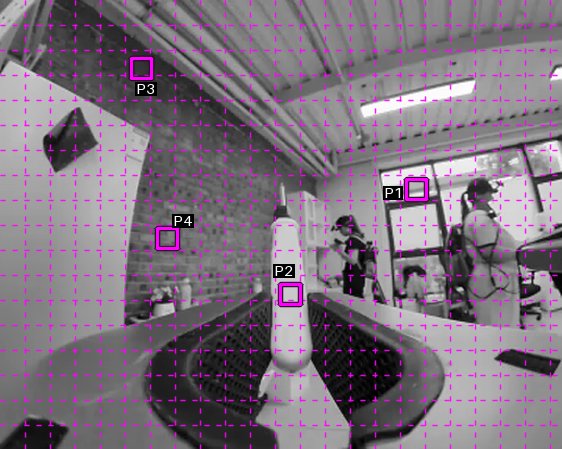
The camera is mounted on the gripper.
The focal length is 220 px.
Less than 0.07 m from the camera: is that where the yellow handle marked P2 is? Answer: No
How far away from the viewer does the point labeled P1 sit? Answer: Approx. 3.30 m
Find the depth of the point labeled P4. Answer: Approx. 1.36 m
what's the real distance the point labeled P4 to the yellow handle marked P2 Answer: Approx. 1.46 m
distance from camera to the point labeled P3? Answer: Approx. 1.12 m
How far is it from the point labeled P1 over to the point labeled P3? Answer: Approx. 3.96 m
